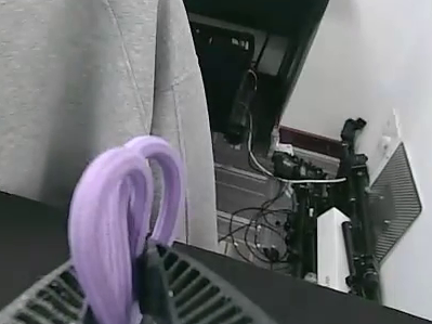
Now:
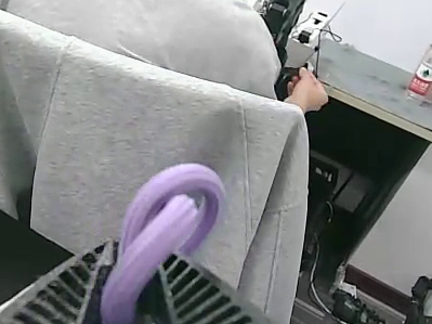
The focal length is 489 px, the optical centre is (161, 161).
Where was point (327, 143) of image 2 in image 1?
[237, 10]
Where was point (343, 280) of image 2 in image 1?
[279, 141]
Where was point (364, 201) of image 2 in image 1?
[284, 61]
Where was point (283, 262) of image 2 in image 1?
[188, 137]
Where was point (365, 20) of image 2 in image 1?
out of view
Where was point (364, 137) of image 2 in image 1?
out of view
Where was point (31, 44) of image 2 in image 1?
out of view
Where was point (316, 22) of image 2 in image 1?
out of view
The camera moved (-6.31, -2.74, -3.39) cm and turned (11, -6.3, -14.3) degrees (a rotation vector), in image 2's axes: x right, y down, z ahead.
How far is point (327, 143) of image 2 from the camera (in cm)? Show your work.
Same point in image 1: (237, 10)
Lens distortion: small
With the camera's turn undone = (237, 10) rotated by (-11, 6.3, 14.3) degrees = (313, 134)
Shift in x = 313 - 327 = -14 px
Pixels from centre = 313 - 161 = 152 px
Depth = (focal length × move right - pixels from centre × move ahead) / shift = (489 × (-6.31) - 152 × (-3.39)) / (-14) = (-3085.59 - (-515.28)) / (-14) = -2570.31 / (-14) = 183.6 cm
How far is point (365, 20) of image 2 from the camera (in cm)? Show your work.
Same point in image 1: out of view, so can't triangulate
Depth by eye ≈ 189.0 cm
